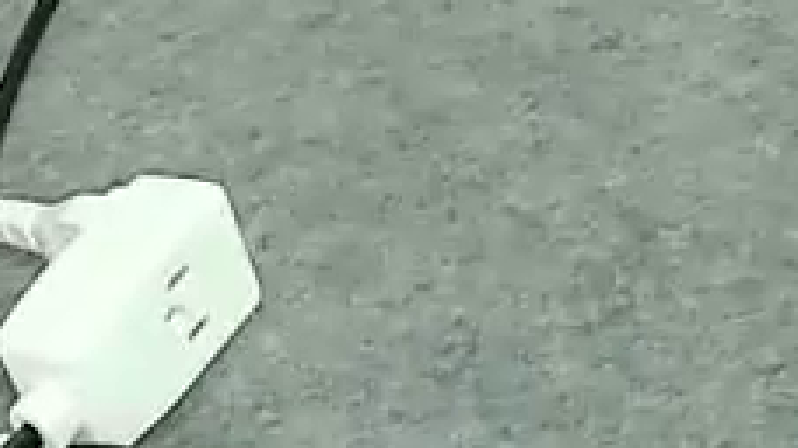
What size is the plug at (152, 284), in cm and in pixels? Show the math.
Actual size ≈ 5.4 cm
Edges: (37, 429), (225, 194)
Size in pixels = sqrt((225 - 37)^2 + (429 - 194)^2) = 301 px
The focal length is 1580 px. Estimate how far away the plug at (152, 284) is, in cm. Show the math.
Distance = focal length * actual size / size in pixels = 1580 * 5.4 / 301 = 28.3 cm
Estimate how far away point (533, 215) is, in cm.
30.1
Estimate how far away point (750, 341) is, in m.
0.265
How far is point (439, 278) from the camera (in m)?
0.295
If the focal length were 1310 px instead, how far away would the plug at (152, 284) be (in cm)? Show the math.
Distance = focal length * actual size / size in pixels = 1310 * 5.4 / 301 = 23.5 cm
